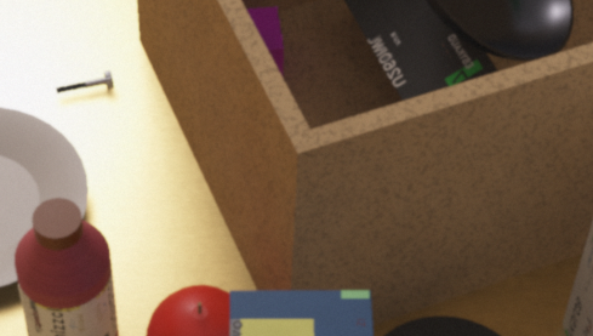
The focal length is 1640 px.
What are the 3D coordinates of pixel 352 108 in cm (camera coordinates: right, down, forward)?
(4.2, -4.4, 122.5)

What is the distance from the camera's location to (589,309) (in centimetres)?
105.7

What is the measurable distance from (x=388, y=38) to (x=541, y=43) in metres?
0.106

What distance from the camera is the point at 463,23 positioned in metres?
1.123

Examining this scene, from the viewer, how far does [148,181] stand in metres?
1.182

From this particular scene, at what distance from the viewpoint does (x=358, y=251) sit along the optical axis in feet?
3.389

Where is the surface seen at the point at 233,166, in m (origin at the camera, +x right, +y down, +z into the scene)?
(-0.042, -0.001, 1.086)

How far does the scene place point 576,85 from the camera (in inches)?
38.80

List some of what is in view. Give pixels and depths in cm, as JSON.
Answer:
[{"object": "bottle", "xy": [67, 290], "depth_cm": 100.8}, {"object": "bolt", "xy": [89, 84], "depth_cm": 122.4}]

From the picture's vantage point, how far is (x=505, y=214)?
1070mm

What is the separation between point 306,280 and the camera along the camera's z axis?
1035 mm

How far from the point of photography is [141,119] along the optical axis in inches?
47.90
